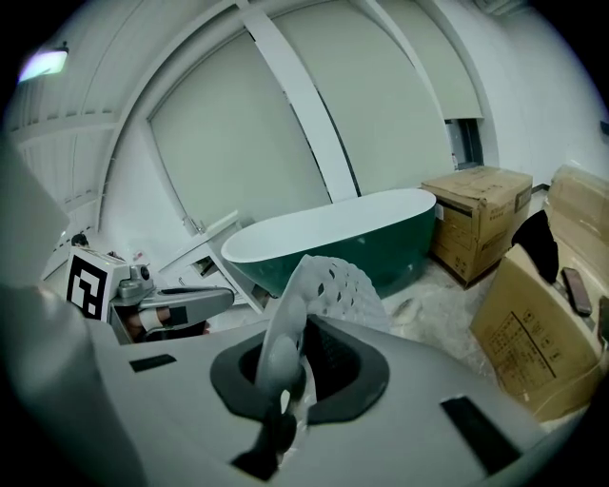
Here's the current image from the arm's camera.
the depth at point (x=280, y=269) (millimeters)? Estimated at 587 mm.
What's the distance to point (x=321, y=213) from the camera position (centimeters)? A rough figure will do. The camera is 108 cm from point (x=321, y=213).
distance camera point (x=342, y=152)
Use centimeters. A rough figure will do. About 91 cm from the camera.
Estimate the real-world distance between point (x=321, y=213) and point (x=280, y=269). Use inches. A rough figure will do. I'd say 25 in.
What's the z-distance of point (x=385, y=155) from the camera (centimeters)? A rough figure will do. That's 96 cm.
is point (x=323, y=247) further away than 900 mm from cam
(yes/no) No.
